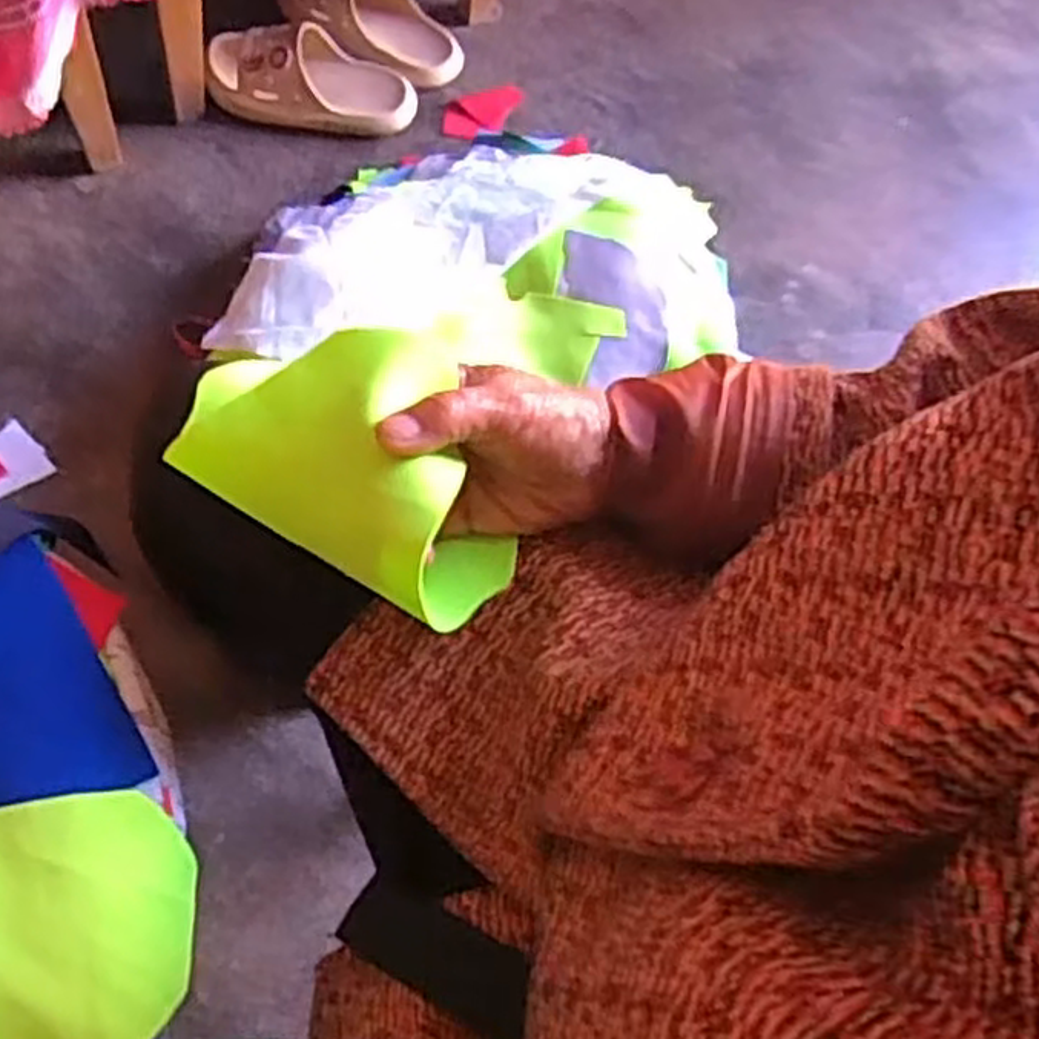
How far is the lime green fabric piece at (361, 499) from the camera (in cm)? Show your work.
Edge pixels: (199, 377), (515, 566)
True size ≈ 15.0 cm
Size in pixels = √((515 − 199)² + (566 − 377)²) = 368 px
Focal length ≈ 1070 px
Depth = focal length × true size ÷ size in pixels = 1070 × 15.0 ÷ 368 = 43.6 cm
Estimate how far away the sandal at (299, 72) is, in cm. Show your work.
Edge pixels: (205, 70), (418, 95)
True size ≈ 22.0 cm
Size in pixels = √((418 − 205)² + (95 − 70)²) = 214 px
Depth = focal length × true size ÷ size in pixels = 1070 × 22.0 ÷ 214 = 110.0 cm
